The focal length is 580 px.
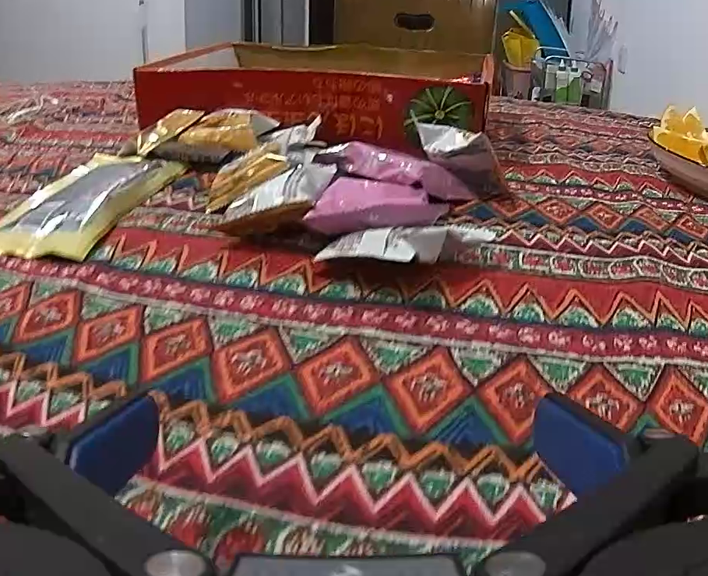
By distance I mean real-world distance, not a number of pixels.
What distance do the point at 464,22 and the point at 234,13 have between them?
2.473 meters

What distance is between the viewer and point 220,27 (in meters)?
3.052

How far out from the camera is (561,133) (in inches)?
22.45

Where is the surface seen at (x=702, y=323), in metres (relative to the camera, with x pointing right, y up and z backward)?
(0.176, -0.020, -0.255)

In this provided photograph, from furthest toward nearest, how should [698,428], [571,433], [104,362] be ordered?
[104,362]
[698,428]
[571,433]

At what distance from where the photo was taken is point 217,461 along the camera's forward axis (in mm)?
180

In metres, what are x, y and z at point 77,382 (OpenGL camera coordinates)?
(-0.109, -0.038, -0.209)

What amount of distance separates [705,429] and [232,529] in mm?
174

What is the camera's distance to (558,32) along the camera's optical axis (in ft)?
7.317

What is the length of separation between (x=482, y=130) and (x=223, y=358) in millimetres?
304

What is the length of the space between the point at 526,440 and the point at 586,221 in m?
0.219

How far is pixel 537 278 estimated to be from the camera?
29.4cm

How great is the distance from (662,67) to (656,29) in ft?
0.476

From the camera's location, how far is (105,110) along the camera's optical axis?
634 millimetres

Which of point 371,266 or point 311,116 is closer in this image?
point 371,266

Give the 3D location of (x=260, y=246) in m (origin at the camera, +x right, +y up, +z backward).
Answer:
(-0.052, 0.023, -0.318)

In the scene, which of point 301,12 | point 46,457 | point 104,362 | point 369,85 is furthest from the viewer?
point 301,12

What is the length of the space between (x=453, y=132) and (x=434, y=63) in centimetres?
28.6

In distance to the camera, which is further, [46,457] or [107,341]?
[107,341]

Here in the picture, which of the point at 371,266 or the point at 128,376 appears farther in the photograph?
the point at 371,266

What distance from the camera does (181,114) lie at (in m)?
0.426

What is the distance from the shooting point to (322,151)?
0.393m

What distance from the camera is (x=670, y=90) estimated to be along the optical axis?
1256mm
